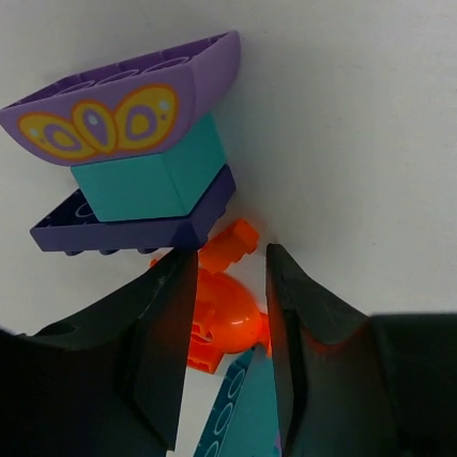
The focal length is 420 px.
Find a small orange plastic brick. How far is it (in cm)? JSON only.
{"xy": [239, 238], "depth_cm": 14.6}
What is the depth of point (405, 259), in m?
0.14
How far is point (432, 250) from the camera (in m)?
0.13
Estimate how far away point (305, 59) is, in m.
0.11
